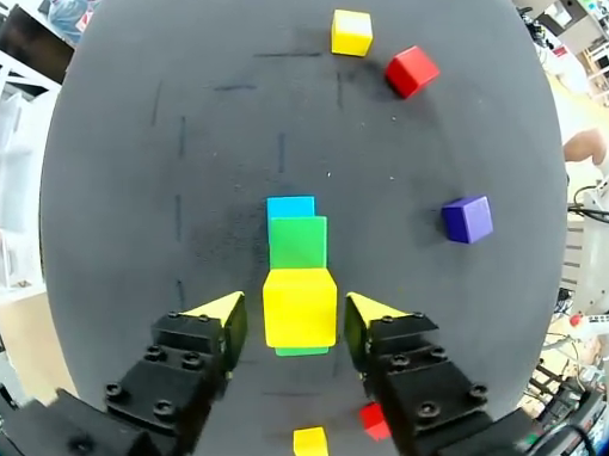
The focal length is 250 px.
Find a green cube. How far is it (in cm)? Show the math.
Position in the image: (297, 238)
Edges: (270, 242), (326, 242)
Apparent size = 326 - 270 = 56 px
True size ≈ 2.9 cm
Depth = focal length × true size / apparent size = 250 × 2.9 / 56 = 12.9 cm
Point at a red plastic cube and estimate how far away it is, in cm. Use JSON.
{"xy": [411, 69], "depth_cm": 16.1}
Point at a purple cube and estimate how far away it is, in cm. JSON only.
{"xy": [467, 219], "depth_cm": 15.6}
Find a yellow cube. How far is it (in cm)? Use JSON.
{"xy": [350, 29], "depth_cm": 16.3}
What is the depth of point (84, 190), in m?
0.189
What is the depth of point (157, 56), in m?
0.195
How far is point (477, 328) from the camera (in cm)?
18.0
